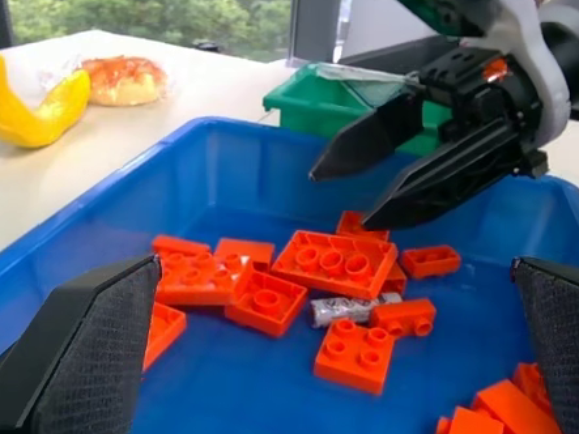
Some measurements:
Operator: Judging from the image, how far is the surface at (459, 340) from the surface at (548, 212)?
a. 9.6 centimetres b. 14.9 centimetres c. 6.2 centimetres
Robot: a
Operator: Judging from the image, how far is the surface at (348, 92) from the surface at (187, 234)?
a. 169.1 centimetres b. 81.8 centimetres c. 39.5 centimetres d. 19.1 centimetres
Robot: d
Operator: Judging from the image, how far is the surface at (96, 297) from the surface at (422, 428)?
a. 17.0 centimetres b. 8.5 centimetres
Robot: a
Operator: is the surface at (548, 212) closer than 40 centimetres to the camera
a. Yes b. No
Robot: a
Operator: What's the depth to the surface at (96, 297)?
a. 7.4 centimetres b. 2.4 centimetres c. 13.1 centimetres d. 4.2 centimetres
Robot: a
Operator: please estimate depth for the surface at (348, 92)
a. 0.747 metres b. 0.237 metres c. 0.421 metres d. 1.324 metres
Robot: c
